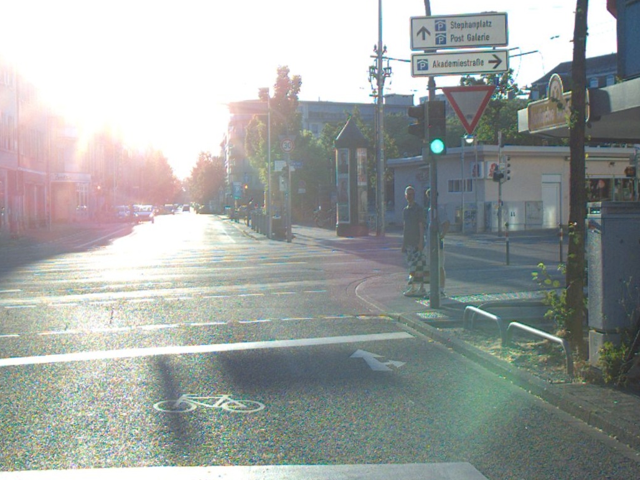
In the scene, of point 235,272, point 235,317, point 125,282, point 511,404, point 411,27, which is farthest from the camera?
point 235,272

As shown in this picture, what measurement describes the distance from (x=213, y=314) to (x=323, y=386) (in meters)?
6.21

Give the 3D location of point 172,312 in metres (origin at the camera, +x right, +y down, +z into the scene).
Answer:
(-2.22, 1.04, 15.18)

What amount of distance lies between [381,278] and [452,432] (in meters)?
14.4

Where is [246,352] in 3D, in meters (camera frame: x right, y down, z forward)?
(-0.79, 1.16, 10.87)

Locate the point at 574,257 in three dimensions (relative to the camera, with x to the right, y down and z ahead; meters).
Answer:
(2.65, 0.17, 10.49)

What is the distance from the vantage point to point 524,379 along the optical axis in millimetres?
9215

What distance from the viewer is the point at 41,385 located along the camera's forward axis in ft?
28.8

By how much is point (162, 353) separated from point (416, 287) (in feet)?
26.4

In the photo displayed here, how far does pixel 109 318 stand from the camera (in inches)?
566

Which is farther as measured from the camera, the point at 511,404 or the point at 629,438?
the point at 511,404

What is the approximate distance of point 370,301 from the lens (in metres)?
17.1

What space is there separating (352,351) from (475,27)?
254 inches

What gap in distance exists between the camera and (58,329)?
1293 cm

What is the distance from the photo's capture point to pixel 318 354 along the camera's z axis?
35.8 ft

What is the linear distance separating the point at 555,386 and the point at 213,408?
9.66ft

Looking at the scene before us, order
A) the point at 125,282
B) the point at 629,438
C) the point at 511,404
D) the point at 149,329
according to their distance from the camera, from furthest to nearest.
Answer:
the point at 125,282 → the point at 149,329 → the point at 511,404 → the point at 629,438

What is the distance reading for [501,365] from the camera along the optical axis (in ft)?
32.4

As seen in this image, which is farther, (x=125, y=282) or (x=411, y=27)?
(x=125, y=282)

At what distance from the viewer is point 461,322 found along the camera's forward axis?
13.7 m

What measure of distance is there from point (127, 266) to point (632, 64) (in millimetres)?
13090

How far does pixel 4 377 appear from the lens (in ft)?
30.4

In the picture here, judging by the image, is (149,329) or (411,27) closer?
(149,329)
